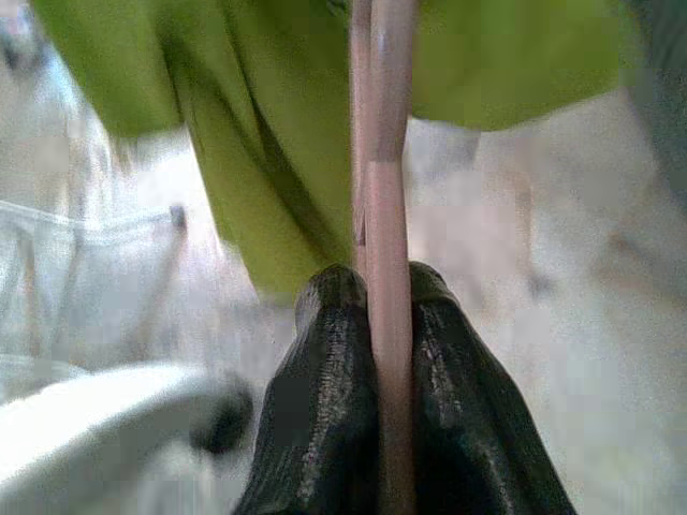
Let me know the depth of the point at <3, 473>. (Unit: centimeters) 29.5 cm
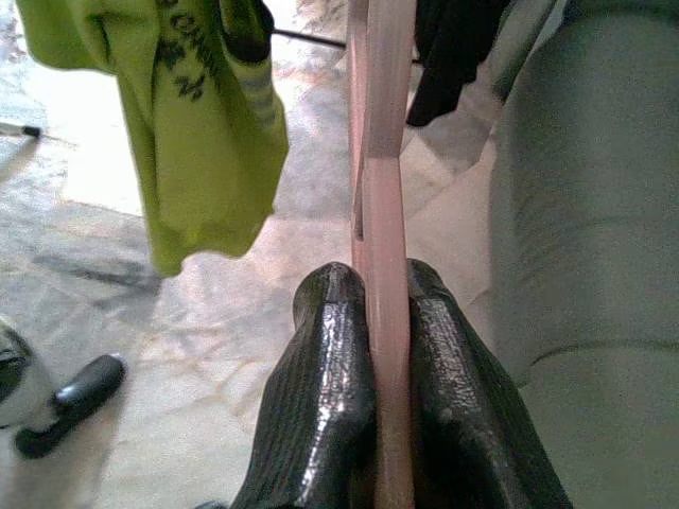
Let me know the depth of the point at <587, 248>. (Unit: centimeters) 48.2 cm
